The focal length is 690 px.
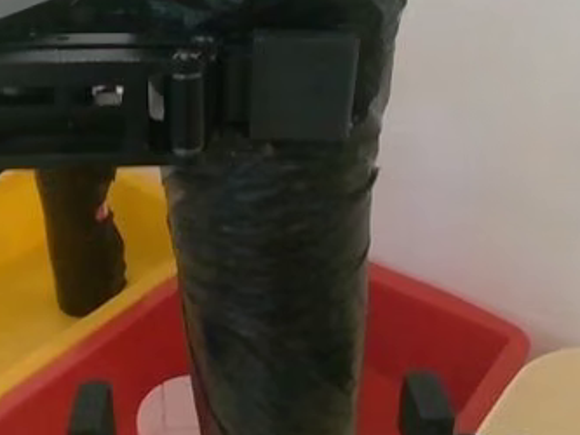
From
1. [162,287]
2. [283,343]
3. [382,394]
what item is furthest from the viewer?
[382,394]

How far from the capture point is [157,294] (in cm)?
37.6

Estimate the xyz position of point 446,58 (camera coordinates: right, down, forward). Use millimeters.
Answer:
(77, -79, 354)

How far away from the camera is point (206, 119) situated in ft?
0.376

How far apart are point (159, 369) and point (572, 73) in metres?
0.262

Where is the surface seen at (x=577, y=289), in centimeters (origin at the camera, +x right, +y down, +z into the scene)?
(14.7, 3.7, 36.6)

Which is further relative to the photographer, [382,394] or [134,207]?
[134,207]

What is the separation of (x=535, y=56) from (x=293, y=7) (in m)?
0.243

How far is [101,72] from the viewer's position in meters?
0.105

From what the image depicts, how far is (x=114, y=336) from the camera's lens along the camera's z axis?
34.6cm

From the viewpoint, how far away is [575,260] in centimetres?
36.0

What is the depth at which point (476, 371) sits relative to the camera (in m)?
0.386

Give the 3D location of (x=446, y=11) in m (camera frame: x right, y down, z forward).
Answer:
(0.075, -0.100, 0.345)

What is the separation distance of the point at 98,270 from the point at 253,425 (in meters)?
0.305

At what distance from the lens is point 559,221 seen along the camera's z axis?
35.6 centimetres

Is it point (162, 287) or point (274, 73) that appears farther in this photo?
point (162, 287)

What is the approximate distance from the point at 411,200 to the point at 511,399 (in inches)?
4.84

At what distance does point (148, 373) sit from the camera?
382 millimetres

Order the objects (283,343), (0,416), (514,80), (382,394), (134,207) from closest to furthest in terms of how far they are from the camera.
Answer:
(283,343), (0,416), (514,80), (382,394), (134,207)

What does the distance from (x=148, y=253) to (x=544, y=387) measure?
10.81 inches

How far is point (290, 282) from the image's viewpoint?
0.142 metres

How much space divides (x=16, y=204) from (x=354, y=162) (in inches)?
16.34

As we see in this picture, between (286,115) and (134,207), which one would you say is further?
(134,207)
